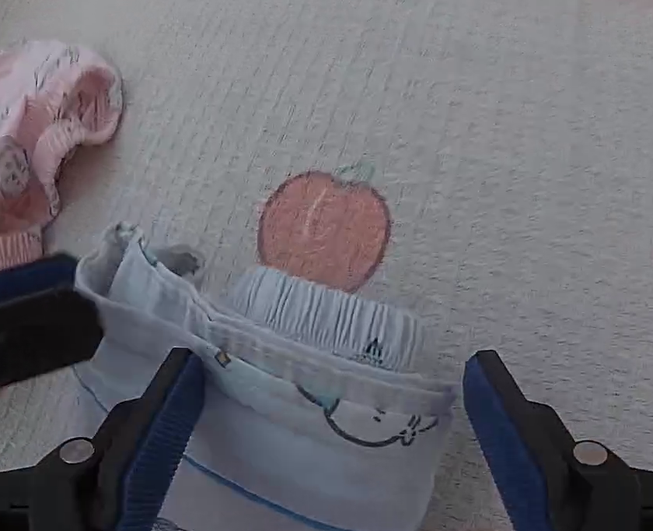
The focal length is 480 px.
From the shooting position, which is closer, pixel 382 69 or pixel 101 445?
pixel 101 445

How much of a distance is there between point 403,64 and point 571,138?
0.076m

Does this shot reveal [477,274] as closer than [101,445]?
No

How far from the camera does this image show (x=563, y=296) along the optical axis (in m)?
0.140

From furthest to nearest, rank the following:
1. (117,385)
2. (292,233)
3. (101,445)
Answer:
(292,233)
(117,385)
(101,445)

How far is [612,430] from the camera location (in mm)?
122

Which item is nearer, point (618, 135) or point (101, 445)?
point (101, 445)

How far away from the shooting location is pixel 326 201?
0.585 feet

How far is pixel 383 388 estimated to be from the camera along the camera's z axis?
107 millimetres

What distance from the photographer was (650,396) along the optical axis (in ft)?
0.396

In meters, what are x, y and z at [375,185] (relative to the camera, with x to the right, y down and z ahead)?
(0.018, -0.029, 0.174)

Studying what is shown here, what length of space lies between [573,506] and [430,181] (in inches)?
4.99

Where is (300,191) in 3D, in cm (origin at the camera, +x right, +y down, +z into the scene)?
(-1.0, -2.9, 18.4)

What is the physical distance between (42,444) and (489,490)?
0.646ft

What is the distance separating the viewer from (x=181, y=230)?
19.7 cm

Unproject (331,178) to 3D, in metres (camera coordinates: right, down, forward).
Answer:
(0.002, -0.033, 0.180)

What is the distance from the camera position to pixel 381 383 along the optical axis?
107mm

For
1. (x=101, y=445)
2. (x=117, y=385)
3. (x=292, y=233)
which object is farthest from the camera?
(x=292, y=233)

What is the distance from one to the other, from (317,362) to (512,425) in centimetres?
4.6

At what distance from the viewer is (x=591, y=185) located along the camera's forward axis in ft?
0.478

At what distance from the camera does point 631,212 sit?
0.138m

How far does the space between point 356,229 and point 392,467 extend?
0.289 ft

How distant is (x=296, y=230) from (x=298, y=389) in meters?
0.084
